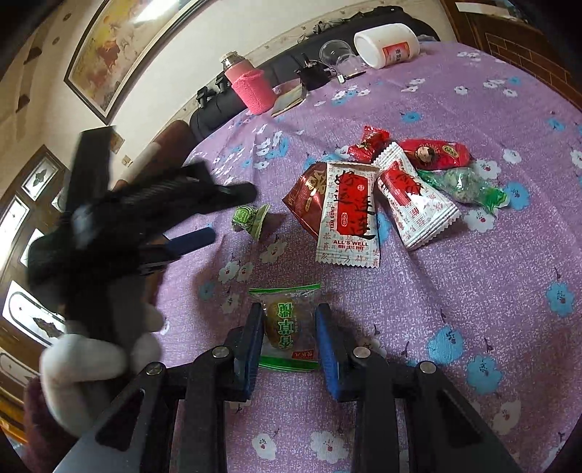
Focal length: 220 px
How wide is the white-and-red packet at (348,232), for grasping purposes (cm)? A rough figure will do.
3

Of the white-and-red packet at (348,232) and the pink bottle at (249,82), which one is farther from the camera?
pink bottle

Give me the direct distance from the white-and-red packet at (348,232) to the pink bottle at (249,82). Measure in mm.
488

